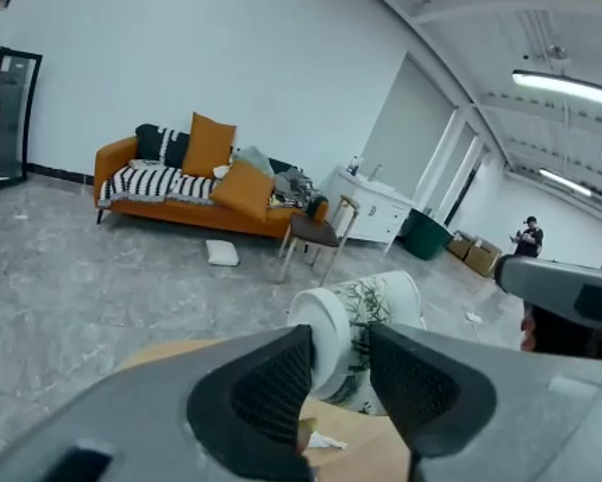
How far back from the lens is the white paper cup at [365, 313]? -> 10 cm
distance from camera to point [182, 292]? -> 114 cm
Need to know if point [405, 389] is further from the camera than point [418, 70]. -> no
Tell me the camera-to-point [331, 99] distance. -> 185 cm
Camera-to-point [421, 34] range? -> 148 cm
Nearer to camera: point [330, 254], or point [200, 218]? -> point [200, 218]
